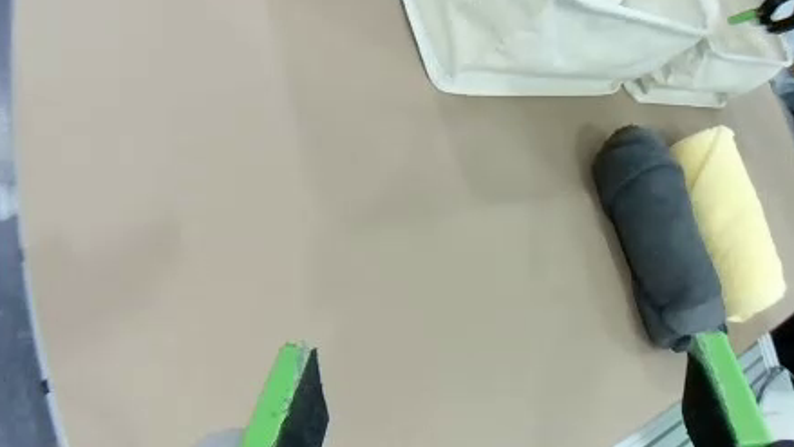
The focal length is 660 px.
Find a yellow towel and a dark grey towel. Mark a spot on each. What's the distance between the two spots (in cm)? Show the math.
Yellow towel: pixel (726, 205), depth ≈ 69.2 cm
Dark grey towel: pixel (637, 174), depth ≈ 57.3 cm
Gap across the image ≈ 13.3 cm
Depth gap = 69.2 - 57.3 = 11.9 cm
Distance = sqrt(gap across the image^2 + depth gap^2) = sqrt(13.3^2 + 11.9^2) = 17.8 cm
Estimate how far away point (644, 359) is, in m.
0.57
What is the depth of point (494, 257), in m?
0.49
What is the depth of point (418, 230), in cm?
44.5
